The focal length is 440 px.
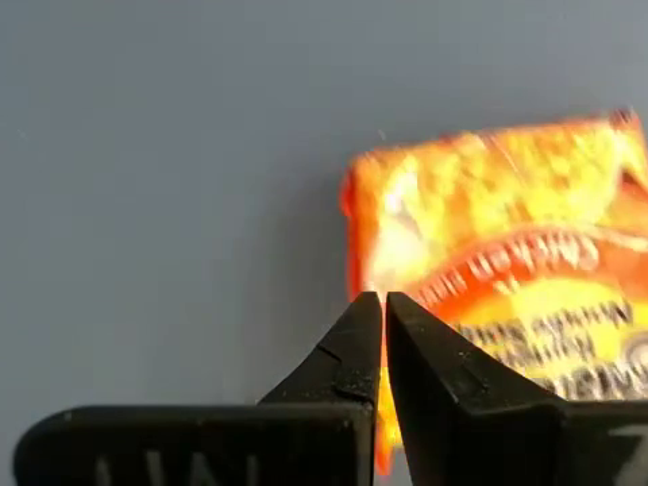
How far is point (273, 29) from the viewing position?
0.180 metres

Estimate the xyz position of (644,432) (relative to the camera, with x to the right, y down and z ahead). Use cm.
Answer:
(2.6, 1.5, 3.4)

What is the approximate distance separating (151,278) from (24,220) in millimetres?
53

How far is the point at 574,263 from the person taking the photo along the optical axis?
14.8cm

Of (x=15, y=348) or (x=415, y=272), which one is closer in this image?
(x=415, y=272)

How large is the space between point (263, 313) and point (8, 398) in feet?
0.329

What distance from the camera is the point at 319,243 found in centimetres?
17.9

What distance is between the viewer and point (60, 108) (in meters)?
0.176

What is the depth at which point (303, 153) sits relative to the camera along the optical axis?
7.07 inches

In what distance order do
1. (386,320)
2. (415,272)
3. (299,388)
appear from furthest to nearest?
(415,272) → (386,320) → (299,388)

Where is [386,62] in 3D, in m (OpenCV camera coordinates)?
(0.026, -0.075, 0.182)

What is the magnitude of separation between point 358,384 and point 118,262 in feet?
0.462

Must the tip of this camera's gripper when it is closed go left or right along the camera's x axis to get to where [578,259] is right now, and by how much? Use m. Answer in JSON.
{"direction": "right", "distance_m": 0.072}

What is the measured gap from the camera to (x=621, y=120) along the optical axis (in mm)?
154

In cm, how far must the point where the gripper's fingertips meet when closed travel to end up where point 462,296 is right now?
4.9

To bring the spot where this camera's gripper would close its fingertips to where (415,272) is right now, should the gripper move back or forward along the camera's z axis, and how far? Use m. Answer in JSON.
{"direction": "forward", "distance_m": 0.037}

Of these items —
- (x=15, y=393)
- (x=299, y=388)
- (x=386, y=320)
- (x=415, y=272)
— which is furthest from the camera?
(x=15, y=393)

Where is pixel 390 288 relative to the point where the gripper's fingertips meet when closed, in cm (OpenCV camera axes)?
(0.5, -0.3, 3.6)

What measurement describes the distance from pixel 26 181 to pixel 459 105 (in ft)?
0.575

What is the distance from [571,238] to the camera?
149mm

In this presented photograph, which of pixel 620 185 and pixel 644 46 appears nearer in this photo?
pixel 620 185

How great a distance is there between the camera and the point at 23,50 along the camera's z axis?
6.93 inches

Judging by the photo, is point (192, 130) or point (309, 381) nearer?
point (309, 381)

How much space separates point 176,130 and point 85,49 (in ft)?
0.155

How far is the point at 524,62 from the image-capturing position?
7.27 inches

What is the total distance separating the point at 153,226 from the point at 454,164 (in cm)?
11.6

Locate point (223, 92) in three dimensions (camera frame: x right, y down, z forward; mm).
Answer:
(-40, -60, 179)
